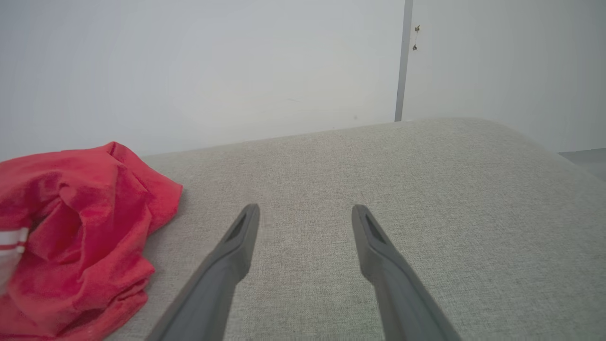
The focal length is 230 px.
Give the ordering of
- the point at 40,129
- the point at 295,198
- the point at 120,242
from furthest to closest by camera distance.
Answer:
the point at 40,129
the point at 295,198
the point at 120,242

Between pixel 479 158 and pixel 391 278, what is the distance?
0.919ft

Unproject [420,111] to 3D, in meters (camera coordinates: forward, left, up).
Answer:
(0.637, -0.318, 0.158)

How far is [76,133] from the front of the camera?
1.868 feet

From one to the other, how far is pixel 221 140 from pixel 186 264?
0.432 m

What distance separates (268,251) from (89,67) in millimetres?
596

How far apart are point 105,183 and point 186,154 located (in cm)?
22.0

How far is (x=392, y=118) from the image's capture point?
0.578 meters

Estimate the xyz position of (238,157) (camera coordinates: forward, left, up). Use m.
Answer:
(0.346, 0.094, 0.017)

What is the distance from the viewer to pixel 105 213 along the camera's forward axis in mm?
169

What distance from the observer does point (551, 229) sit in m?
0.187

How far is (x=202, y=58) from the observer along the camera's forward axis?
0.490 metres

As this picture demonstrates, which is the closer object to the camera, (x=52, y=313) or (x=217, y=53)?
(x=52, y=313)

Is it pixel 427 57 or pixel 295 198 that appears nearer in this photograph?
pixel 295 198

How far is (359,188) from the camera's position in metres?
0.250

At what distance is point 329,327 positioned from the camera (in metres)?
0.149

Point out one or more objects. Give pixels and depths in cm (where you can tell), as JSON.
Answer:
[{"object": "dark vertical strip", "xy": [401, 61], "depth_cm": 52.3}, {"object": "garment", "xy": [80, 228]}]

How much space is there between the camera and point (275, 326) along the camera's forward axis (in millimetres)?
153
